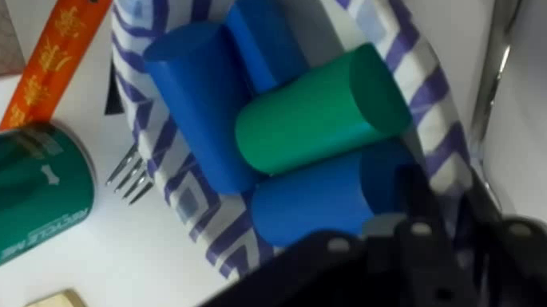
What is the depth value of pixel column 230, row 292 in centimeters? No need to be exact. Number only.
=> 11
Tell me whether pixel column 257, row 186 is closer to the camera than pixel column 113, row 122. Write 1 for yes and 0 for no.
=> 1
Please report the distance between the lens and pixel column 184, row 76. [centimeters] No need to be exact. Number only.
=> 21
Tell me the distance from the viewpoint to pixel column 81, row 56. [centimeters] No need to be exact. Number only.
=> 33
How far away from the viewer does pixel column 342, row 31 sit in centimeters? No need to be exact. Number only.
=> 23
